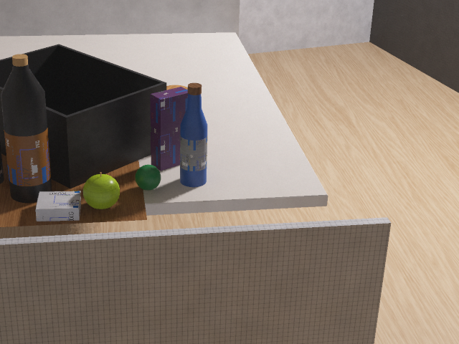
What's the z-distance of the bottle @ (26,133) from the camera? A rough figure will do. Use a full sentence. The bottle @ (26,133) sits 1.7 metres from the camera.
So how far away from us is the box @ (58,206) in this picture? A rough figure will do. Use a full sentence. The box @ (58,206) lies at roughly 1.7 metres from the camera.
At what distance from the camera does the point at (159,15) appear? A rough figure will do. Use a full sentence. Looking through the camera, the point at (159,15) is about 2.8 metres away.
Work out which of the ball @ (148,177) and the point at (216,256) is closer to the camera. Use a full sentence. When the ball @ (148,177) and the point at (216,256) are compared by distance to the camera, the closer is the point at (216,256).
